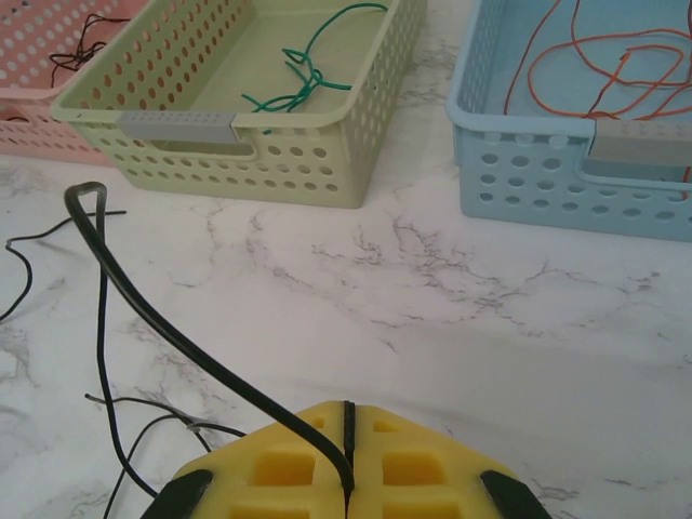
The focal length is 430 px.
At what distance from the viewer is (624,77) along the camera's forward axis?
30.6 cm

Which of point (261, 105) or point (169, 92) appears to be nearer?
point (261, 105)

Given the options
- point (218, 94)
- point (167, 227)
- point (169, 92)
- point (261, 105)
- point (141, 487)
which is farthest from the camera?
point (218, 94)

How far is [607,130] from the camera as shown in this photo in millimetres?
176

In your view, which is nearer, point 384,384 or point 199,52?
point 384,384

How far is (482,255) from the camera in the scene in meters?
0.25

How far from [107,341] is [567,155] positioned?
11.05 inches

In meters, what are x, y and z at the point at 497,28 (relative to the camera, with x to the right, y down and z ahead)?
(0.123, -0.190, 0.343)

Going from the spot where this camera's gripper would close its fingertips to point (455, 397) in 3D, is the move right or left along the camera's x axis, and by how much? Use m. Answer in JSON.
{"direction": "right", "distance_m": 0.053}

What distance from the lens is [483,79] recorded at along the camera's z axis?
30.2cm

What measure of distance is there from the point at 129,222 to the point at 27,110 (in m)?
0.11

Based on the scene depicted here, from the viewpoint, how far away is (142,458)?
22.1cm

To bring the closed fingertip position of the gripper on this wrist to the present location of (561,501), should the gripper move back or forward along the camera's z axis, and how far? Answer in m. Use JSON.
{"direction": "forward", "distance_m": 0.083}

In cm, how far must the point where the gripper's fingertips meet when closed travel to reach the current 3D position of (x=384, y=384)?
13.0

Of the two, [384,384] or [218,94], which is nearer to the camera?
[384,384]

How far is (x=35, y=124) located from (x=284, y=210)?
225 millimetres

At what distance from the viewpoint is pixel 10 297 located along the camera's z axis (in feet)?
1.01

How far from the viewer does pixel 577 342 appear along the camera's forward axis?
21.2 centimetres

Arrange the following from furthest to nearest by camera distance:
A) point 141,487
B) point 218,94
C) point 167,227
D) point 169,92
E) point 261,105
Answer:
point 218,94 → point 169,92 → point 261,105 → point 167,227 → point 141,487

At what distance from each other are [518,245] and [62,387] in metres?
0.28

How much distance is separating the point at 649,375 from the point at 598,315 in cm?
3.5

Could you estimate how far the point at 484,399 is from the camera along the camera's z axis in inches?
8.07

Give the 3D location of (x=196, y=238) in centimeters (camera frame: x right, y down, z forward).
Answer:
(-10.7, -1.7, 30.4)

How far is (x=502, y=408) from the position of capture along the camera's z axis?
0.661 feet

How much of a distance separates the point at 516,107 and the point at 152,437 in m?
0.32

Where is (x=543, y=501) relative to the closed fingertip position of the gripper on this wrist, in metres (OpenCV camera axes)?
(0.082, 0.065, 0.084)

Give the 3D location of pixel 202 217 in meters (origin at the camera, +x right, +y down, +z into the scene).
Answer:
(-0.106, -0.033, 0.315)
